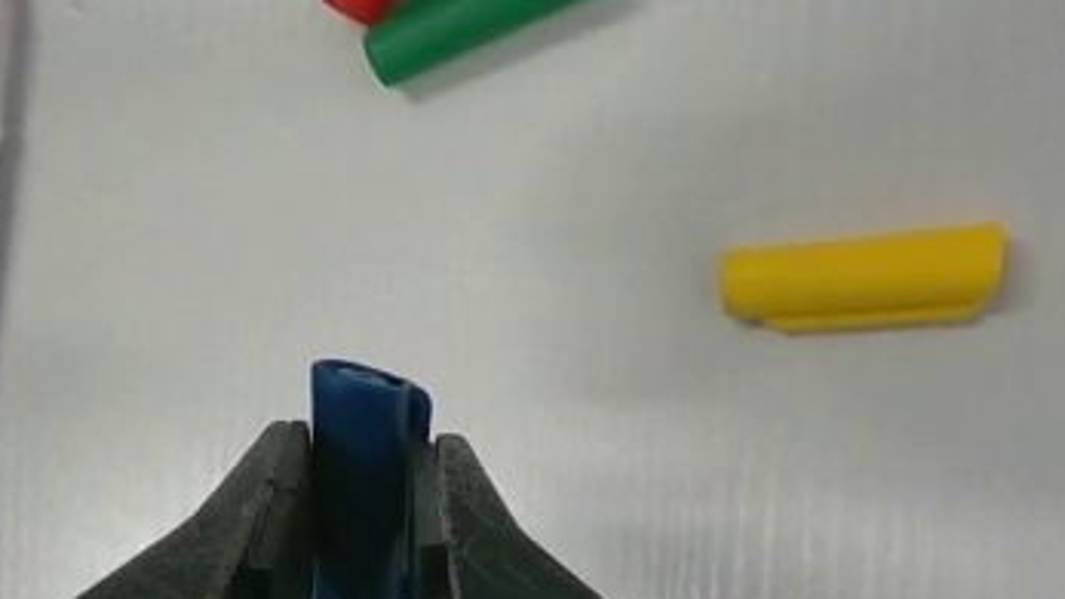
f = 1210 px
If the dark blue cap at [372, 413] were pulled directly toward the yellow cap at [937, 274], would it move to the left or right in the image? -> Right.
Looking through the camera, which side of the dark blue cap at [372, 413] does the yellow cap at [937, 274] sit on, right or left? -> Right.
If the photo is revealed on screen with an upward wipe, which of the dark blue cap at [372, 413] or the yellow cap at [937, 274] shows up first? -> The dark blue cap.
